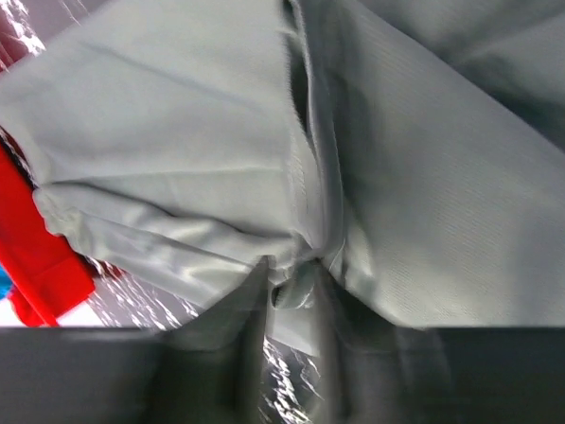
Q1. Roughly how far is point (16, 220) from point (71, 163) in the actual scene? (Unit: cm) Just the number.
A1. 19.0

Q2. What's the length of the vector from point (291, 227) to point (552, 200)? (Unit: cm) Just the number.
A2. 11.8

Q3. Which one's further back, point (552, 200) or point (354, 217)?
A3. point (354, 217)

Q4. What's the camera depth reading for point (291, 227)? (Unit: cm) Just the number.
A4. 20.0

